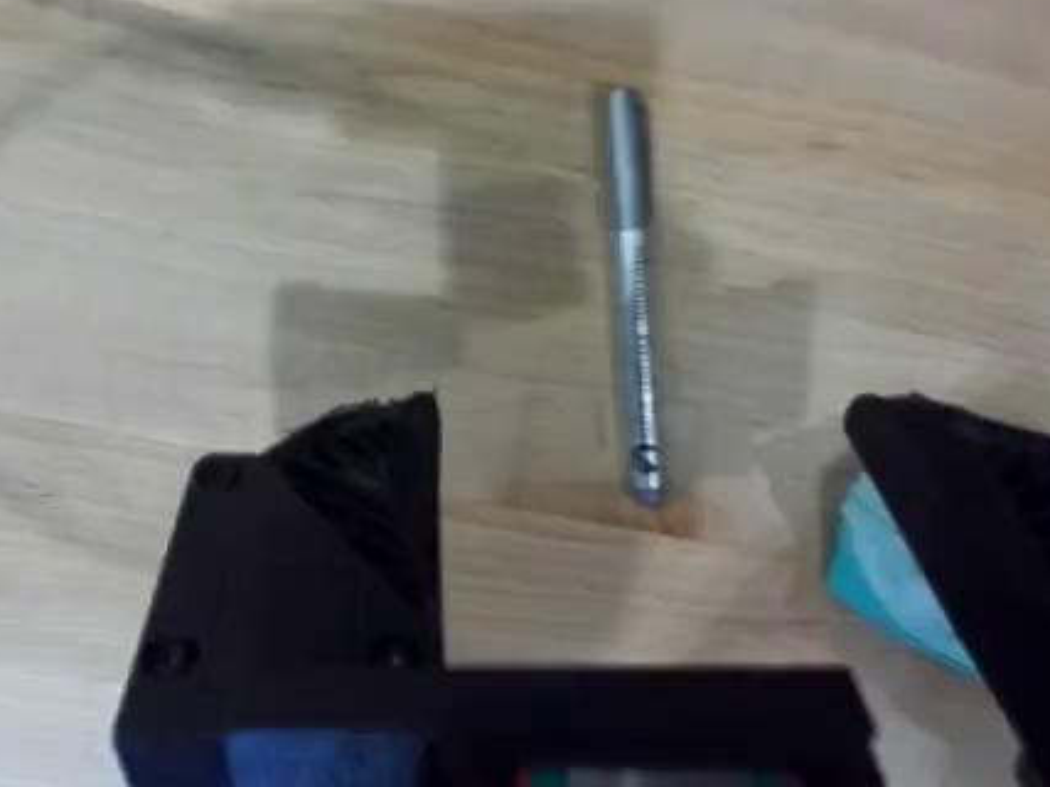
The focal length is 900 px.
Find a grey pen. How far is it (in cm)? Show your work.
Pixel: (630, 207)
Edges: (622, 86), (641, 504)
Span in pixels = sqrt((641 - 622)**2 + (504 - 86)**2) = 418 px
Real span ~ 14.1 cm
Distance = focal length * real span / span in pixels = 900 * 14.1 / 418 = 30.4 cm
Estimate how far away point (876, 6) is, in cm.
29.8
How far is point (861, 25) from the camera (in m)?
0.299
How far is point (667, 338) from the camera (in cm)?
31.1
